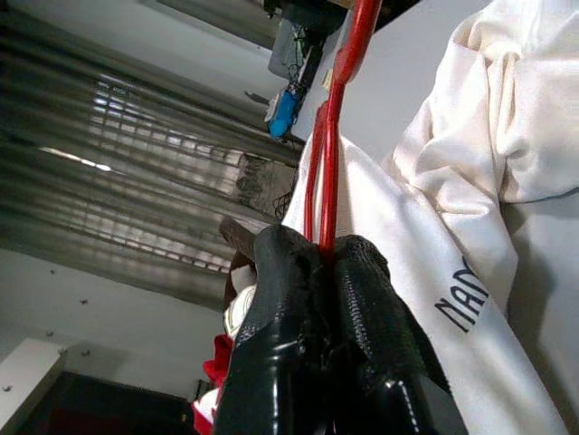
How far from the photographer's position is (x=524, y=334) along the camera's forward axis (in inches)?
6.30

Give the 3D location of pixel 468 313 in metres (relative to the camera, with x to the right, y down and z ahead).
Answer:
(0.079, 0.044, 0.161)

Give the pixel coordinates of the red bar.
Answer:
(331, 145)

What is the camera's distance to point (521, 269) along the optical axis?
6.82 inches

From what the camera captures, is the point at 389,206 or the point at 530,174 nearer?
the point at 530,174

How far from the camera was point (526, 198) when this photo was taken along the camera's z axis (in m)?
0.168

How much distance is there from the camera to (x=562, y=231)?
15.8 cm

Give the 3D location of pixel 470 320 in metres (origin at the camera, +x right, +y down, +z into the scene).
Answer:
(0.080, 0.047, 0.160)

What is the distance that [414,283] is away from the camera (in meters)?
0.172

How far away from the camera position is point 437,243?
0.172 metres

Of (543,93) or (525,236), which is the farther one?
(525,236)

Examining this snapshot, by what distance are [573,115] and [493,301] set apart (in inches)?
3.27

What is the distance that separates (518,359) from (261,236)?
135mm

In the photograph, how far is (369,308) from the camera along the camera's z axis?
0.215 ft

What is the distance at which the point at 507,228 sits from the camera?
188 millimetres

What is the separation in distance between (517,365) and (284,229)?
0.132 metres

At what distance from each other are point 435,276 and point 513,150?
0.064 metres

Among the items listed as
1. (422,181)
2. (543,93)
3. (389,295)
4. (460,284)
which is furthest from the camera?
(422,181)
